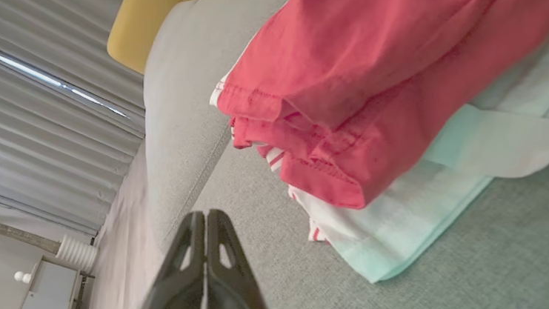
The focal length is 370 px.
farther object (the spot at (423, 86) | the spot at (33, 111)): the spot at (33, 111)
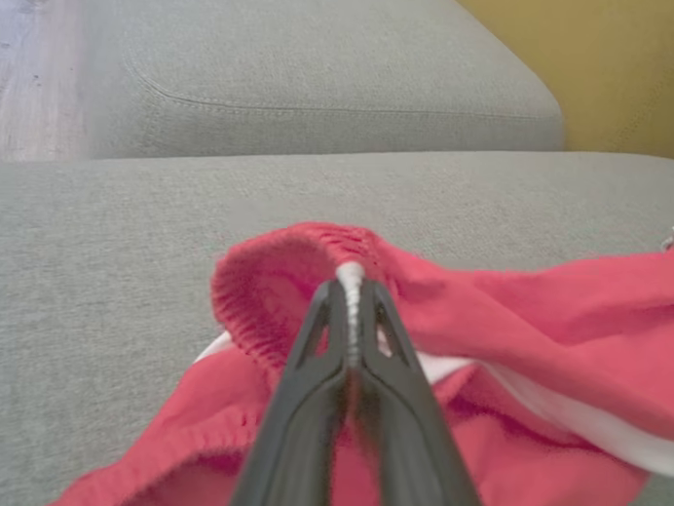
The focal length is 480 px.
farther object (the garment located at (575, 325) | the spot at (48, 16)): the spot at (48, 16)
